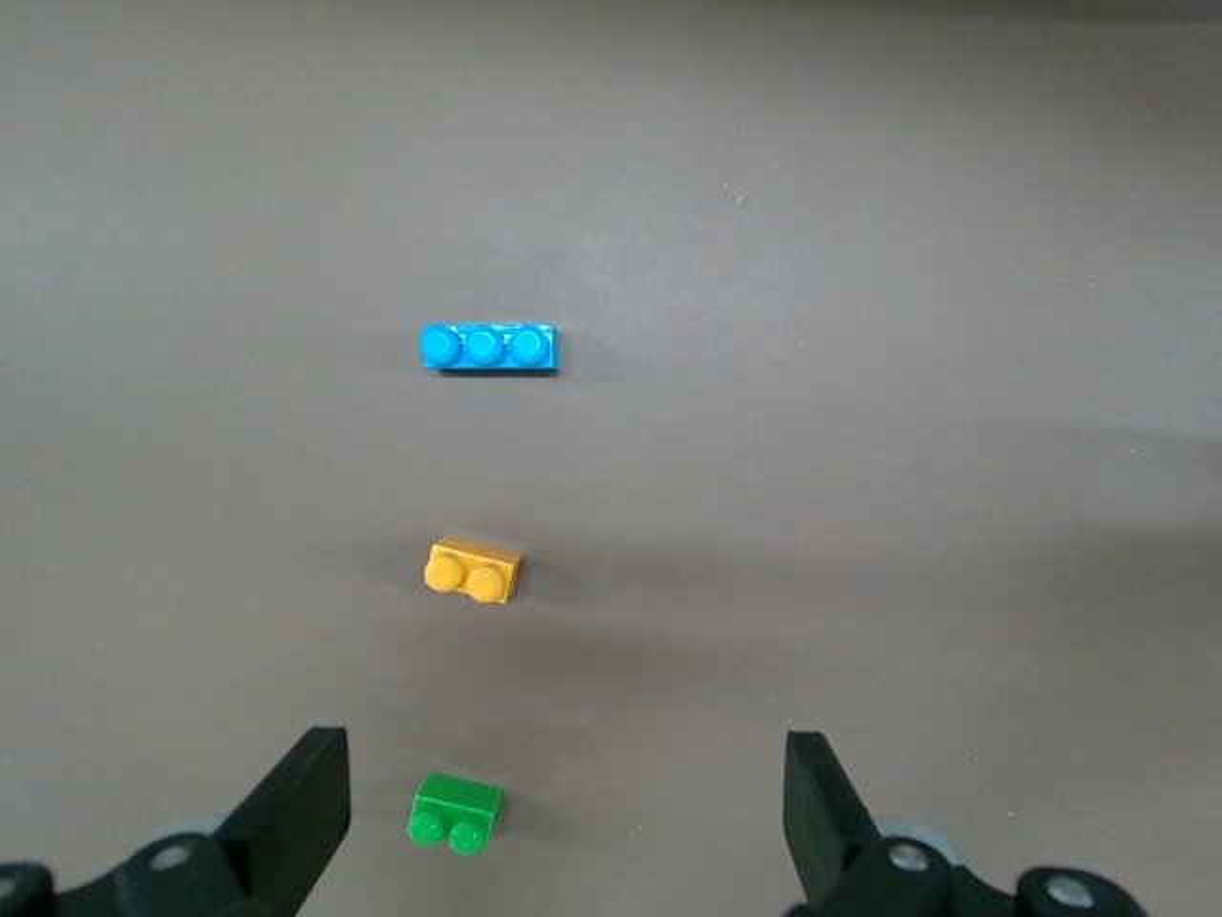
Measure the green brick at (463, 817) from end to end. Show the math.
Actual size ≈ 6.1 cm
Edges: (414, 805), (492, 824)
Size in the image = √((492 - 414)² + (824 - 805)²) = 80 px
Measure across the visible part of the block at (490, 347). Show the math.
Actual size ≈ 9.7 cm
Edges: (421, 347), (558, 347)
Size in the image = 558 - 421 = 137 px
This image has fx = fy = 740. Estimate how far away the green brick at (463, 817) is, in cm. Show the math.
Distance = focal length · actual size / size in the image = 740 · 6.1 / 80 = 56.4 cm
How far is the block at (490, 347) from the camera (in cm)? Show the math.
Distance = focal length · actual size / size in the image = 740 · 9.7 / 137 = 52.4 cm
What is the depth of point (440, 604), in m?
0.59
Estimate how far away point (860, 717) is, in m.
0.59
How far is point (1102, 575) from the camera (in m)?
0.58
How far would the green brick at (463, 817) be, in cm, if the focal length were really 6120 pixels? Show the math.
Distance = focal length · actual size / size in the image = 6120 · 6.1 / 80 = 466.6 cm
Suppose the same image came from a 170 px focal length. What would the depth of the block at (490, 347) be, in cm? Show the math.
Distance = focal length · actual size / size in the image = 170 · 9.7 / 137 = 12.0 cm
